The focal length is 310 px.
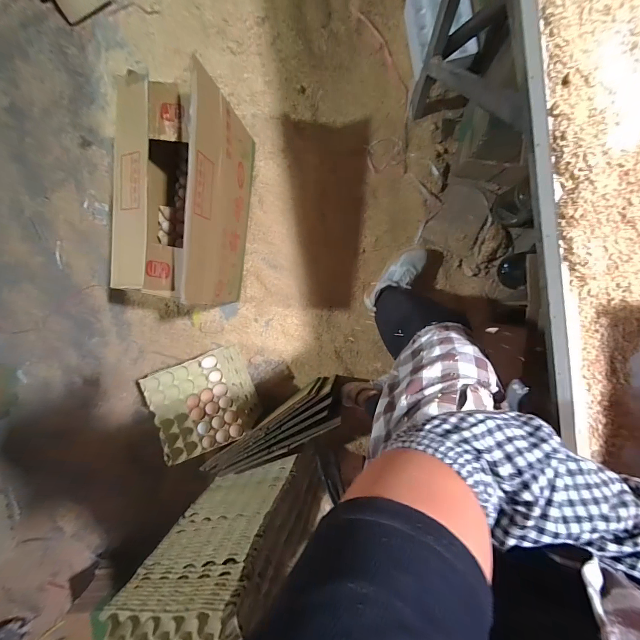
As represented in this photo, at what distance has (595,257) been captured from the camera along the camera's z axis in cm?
38.2

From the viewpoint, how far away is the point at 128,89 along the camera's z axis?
94.2cm

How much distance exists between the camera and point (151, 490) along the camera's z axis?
149.5cm

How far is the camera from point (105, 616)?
61.0cm

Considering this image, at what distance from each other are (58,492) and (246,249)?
1.309 metres

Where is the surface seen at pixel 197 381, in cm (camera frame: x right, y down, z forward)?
(-40.9, 20.5, 103.5)

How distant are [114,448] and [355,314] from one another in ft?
3.993

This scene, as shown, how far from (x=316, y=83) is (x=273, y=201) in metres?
0.474

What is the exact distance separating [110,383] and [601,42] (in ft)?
5.561

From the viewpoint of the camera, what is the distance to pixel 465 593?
0.465 ft

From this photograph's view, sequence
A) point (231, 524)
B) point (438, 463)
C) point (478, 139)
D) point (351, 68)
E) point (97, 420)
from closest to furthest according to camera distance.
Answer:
point (438, 463), point (231, 524), point (478, 139), point (351, 68), point (97, 420)

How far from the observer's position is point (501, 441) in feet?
0.749

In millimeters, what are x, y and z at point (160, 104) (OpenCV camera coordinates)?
(-473, -641, 920)

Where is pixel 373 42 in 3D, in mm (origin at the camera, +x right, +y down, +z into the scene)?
(200, -1043, 1161)

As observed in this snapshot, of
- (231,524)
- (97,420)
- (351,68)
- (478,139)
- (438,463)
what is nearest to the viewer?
(438,463)

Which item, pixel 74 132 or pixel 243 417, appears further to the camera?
pixel 74 132

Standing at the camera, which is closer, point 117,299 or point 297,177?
point 297,177

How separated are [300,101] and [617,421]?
1.352 metres

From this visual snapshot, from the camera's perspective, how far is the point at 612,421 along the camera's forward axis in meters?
0.409

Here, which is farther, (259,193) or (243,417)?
(259,193)

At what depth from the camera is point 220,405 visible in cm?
102.9

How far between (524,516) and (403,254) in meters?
0.970

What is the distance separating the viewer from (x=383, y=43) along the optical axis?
1.156 metres
